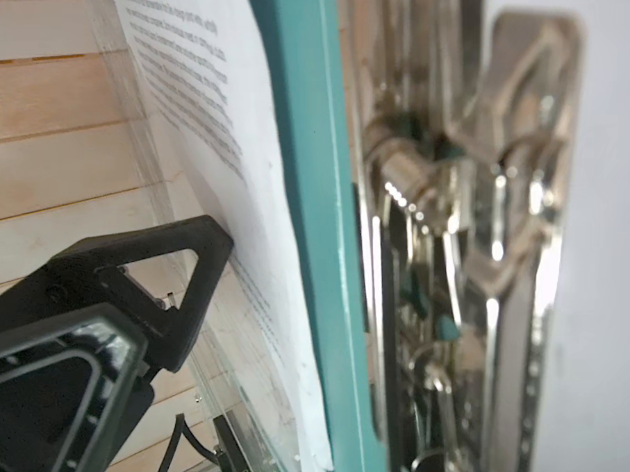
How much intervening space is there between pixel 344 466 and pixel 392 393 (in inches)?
2.54

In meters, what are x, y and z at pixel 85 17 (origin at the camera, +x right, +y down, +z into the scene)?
(-0.214, -0.199, 0.519)

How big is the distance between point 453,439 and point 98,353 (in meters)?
0.108

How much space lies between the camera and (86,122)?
55.3 centimetres

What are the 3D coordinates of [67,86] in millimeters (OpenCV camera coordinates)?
(-239, -139, 535)

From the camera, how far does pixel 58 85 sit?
0.532 metres

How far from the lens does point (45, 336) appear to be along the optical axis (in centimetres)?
14.3

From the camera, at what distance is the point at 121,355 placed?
0.471 feet

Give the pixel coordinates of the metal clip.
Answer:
(465, 209)

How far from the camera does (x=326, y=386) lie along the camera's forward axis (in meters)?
0.132

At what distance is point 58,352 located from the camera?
0.476 ft

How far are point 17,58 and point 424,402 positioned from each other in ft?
1.813

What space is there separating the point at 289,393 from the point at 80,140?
0.470 metres

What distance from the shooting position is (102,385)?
0.484ft

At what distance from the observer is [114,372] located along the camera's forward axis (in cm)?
14.6
